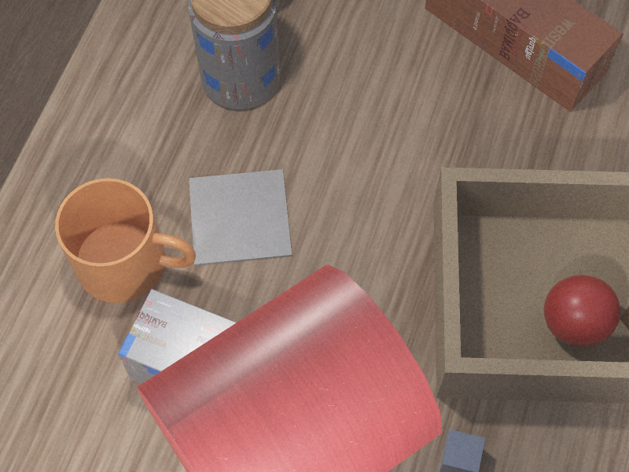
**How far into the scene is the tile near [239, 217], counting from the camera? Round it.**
108 cm.

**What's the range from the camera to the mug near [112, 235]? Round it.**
107 cm.

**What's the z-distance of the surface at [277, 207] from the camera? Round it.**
108 cm.

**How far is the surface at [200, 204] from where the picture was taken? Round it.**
108 cm.

